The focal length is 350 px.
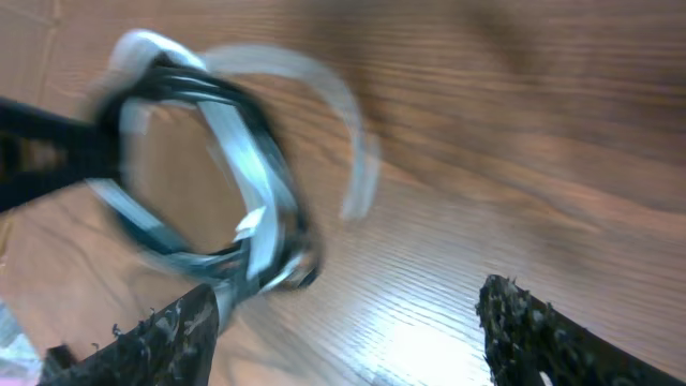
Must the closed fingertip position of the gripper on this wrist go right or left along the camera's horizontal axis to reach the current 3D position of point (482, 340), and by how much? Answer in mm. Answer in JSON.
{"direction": "right", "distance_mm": 93}

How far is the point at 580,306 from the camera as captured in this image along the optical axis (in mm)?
199

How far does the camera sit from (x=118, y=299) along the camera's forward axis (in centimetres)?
47.5

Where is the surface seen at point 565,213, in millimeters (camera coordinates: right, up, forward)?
(136, -14, 208)

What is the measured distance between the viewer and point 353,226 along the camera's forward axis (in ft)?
0.94

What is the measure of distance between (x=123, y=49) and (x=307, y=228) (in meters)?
0.46

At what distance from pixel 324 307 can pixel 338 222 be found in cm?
7.2

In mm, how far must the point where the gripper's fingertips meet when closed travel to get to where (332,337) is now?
209

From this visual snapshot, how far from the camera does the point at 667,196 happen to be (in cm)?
18.4

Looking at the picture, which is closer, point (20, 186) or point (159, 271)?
point (20, 186)

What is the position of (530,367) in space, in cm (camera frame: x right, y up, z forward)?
(4.0, -3.7, 7.3)

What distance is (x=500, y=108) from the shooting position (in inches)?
9.22

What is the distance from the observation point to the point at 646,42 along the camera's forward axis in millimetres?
196

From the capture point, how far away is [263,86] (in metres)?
0.36

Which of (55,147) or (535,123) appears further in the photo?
(535,123)

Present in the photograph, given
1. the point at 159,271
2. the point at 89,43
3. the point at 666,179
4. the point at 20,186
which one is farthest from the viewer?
the point at 89,43

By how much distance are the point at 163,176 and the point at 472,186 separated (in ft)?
1.24

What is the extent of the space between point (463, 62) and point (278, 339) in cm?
27.9

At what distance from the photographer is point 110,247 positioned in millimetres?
500

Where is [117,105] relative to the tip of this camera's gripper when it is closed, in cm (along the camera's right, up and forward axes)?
(-10.3, 7.5, 6.6)

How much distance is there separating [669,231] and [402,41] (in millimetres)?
212

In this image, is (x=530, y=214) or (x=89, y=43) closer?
(x=530, y=214)

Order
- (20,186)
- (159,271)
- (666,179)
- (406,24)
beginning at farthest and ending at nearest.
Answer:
(159,271)
(406,24)
(666,179)
(20,186)

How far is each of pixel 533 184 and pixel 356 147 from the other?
5.32 inches

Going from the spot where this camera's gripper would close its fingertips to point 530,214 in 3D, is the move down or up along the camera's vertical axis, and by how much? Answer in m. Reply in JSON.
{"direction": "up", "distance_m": 0.020}

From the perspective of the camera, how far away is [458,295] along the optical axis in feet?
0.78

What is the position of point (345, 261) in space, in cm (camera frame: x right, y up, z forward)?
(0.5, -5.7, 28.7)
